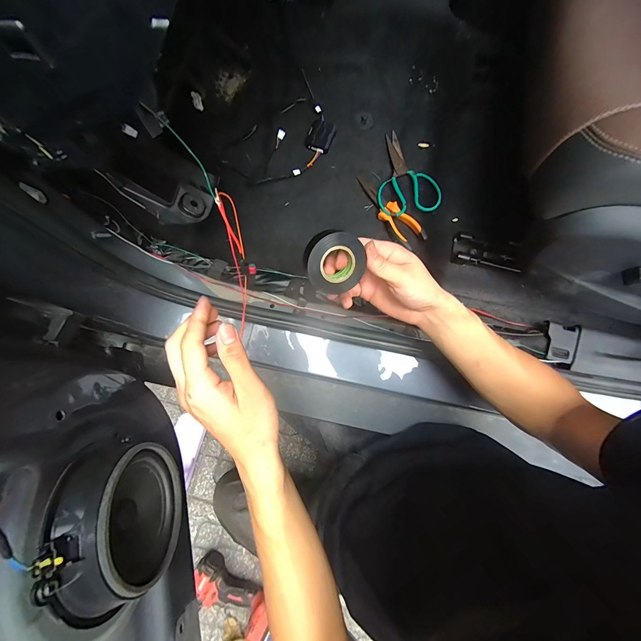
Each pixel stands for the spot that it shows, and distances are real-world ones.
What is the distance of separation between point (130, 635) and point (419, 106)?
0.944 m

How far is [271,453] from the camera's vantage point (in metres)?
0.255

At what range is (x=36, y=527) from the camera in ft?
0.725

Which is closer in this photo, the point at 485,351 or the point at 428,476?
the point at 485,351

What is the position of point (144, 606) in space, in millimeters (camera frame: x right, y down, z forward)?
(-181, 294, 306)

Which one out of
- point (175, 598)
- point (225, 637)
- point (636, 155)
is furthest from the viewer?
point (225, 637)

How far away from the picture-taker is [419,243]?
56.6 centimetres

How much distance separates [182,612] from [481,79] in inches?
38.43

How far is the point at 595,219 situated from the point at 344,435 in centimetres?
51.2

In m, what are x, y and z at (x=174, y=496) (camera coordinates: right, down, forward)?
(-0.165, 0.199, 0.337)

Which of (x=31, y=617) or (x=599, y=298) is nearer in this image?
(x=31, y=617)

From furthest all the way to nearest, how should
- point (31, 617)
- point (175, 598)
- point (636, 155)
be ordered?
1. point (175, 598)
2. point (636, 155)
3. point (31, 617)

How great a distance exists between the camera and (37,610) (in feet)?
0.680

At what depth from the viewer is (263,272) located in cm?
50.9

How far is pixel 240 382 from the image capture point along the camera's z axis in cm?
24.1

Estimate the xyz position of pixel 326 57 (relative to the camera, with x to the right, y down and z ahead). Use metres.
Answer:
(0.013, -0.560, 0.633)

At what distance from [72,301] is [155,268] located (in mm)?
127

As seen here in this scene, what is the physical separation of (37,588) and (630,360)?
2.368 ft

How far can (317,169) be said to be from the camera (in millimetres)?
611

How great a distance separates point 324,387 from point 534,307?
40.0cm

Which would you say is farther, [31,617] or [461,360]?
[461,360]

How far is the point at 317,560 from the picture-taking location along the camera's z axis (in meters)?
0.293

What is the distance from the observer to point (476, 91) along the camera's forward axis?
0.603m
